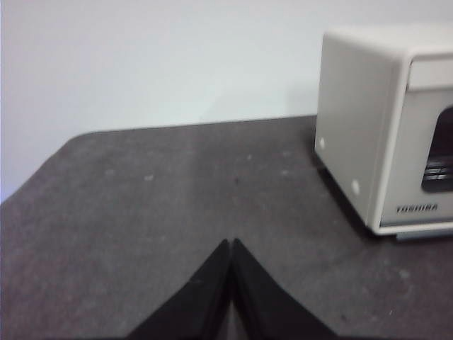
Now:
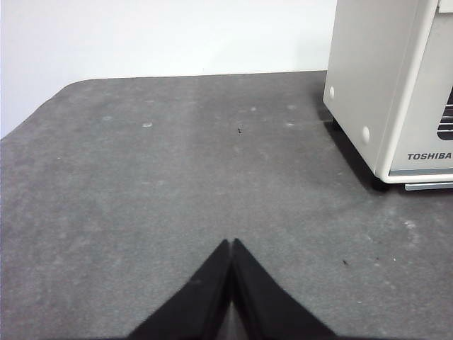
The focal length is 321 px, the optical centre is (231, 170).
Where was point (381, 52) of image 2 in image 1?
[363, 114]
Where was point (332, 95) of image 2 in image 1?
[322, 146]
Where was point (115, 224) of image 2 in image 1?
[120, 284]
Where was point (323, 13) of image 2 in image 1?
[310, 64]
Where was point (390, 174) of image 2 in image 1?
[381, 226]
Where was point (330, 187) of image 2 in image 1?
[326, 237]
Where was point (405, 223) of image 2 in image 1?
[400, 273]
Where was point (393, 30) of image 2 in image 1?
[372, 96]
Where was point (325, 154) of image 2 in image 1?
[319, 202]
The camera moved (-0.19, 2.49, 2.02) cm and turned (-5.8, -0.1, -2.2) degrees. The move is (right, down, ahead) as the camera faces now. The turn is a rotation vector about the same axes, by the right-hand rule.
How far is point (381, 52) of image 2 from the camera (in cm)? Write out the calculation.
Match in image 1: (363, 114)
Lens distortion: small
Corrected for the turn = (363, 114) rotated by (5.8, 0.1, 2.2) degrees = (369, 85)
Parallax in y = 85 - 52 = 33 px
Pixels from centre = 85 - 170 = -85 px
Depth = (focal length × move down - pixels from centre × move ahead) / parallax = (321 × 2.49 - (-85) × 2.02) / 33 = (799.29 - (-171.7)) / 33 = 970.99 / 33 = 29.4 cm
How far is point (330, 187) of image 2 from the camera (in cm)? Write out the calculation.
Match in image 1: (326, 237)
Lens distortion: small
Corrected for the turn = (326, 237) rotated by (5.8, 0.1, 2.2) degrees = (323, 207)
Parallax in y = 207 - 187 = 20 px
Pixels from centre = 207 - 170 = 37 px
Depth = (focal length × move down - pixels from centre × move ahead) / parallax = (321 × 2.49 - 37 × 2.02) / 20 = (799.29 - 74.74) / 20 = 724.55 / 20 = 36.2 cm
